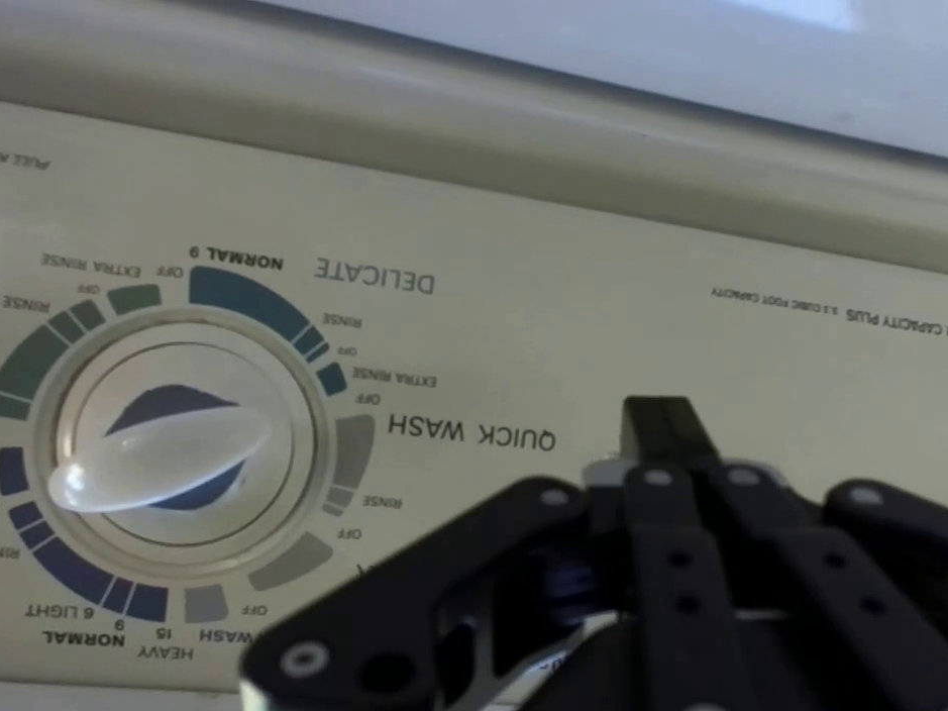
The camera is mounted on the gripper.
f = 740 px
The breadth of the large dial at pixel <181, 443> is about 4 in.
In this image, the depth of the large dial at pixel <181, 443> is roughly 7 in.
